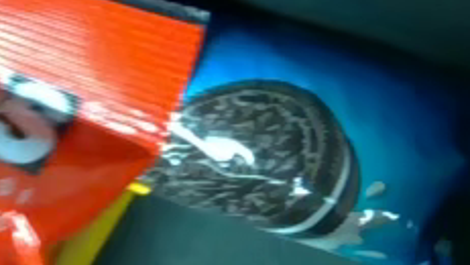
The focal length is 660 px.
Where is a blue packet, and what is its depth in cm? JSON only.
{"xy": [328, 145], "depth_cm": 12.4}
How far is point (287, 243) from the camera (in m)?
0.174
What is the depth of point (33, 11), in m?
0.123
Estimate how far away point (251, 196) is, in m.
0.133
